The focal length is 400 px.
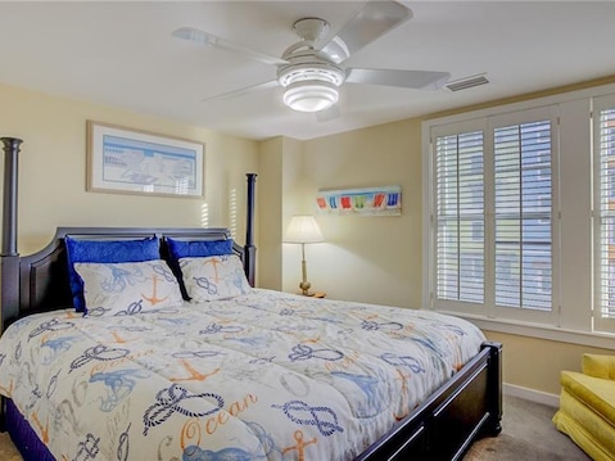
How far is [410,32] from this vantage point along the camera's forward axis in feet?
6.93

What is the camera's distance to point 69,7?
1814 mm

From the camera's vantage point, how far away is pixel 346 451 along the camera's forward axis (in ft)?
3.94

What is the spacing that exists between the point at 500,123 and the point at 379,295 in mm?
1848

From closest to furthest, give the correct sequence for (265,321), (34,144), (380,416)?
(380,416) → (265,321) → (34,144)

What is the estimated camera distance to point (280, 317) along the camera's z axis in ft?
7.79

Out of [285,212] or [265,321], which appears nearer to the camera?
[265,321]

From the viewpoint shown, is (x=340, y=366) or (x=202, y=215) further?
(x=202, y=215)

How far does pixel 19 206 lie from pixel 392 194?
3023mm

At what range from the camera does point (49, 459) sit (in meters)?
1.65

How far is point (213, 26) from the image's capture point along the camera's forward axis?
2007mm

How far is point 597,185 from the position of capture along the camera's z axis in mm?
2814

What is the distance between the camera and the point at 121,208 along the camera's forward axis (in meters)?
3.35

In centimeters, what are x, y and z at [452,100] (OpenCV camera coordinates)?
(116, -104, 324)

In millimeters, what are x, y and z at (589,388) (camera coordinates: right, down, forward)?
(1571, 880, 2260)

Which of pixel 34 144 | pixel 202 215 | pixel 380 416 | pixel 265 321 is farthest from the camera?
pixel 202 215

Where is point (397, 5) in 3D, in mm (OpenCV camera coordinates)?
(328, -824, 1468)

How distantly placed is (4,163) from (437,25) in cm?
280

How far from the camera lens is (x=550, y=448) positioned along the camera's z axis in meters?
2.36

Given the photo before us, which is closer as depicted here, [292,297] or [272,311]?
[272,311]

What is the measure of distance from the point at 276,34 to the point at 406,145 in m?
1.98

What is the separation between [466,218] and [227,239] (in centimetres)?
213

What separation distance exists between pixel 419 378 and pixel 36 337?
190 centimetres
